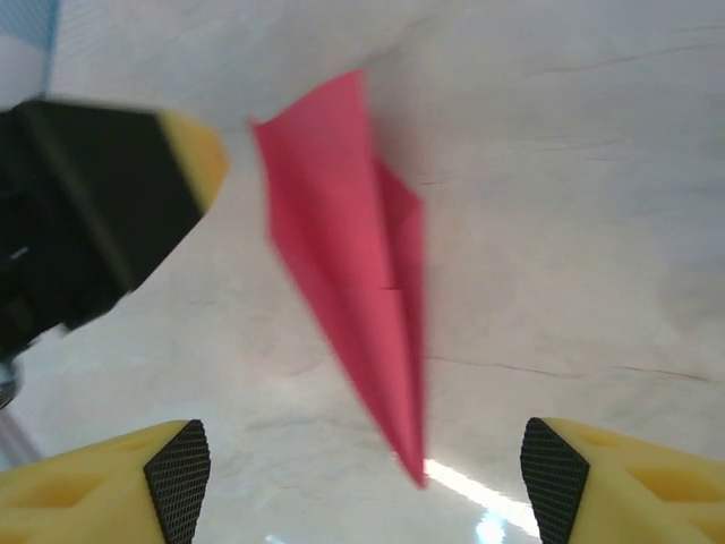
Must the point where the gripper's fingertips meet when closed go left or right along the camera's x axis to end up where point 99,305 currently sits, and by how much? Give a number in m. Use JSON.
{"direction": "left", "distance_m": 0.081}

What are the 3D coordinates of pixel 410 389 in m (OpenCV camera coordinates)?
(0.025, 0.053, 0.204)

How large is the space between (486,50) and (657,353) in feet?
0.459

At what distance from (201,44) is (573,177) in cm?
28.2

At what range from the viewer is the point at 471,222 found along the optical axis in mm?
195

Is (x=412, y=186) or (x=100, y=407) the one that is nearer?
(x=412, y=186)

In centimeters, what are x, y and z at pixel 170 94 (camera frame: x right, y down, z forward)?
(-14.6, -14.0, 34.6)

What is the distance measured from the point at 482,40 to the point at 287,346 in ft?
0.609

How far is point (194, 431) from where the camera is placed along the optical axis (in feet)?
0.287

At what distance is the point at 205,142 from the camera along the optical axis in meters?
0.164

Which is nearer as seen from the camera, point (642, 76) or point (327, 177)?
point (642, 76)

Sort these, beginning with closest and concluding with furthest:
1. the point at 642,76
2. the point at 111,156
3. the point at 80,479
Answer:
the point at 80,479 → the point at 111,156 → the point at 642,76

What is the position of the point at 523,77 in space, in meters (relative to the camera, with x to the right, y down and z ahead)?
(0.069, -0.081, 0.183)

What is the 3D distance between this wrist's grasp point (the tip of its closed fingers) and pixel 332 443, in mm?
155

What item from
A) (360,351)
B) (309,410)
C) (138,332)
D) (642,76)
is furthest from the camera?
(138,332)

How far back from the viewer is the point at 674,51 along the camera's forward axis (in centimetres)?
15.3

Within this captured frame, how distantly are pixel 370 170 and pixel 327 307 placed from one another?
69 millimetres

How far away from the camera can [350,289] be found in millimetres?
212

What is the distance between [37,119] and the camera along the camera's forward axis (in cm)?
12.0

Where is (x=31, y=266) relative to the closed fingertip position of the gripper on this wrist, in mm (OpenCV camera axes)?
(-94, -37, 32)

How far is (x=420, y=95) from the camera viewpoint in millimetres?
212

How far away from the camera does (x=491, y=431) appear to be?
0.186m

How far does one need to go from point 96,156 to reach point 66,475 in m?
0.094

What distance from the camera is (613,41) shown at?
164 mm

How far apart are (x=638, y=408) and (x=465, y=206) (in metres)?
0.102

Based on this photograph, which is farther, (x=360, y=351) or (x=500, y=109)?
(x=360, y=351)

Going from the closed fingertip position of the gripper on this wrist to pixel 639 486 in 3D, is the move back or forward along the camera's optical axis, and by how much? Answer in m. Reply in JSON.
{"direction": "back", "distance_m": 0.029}
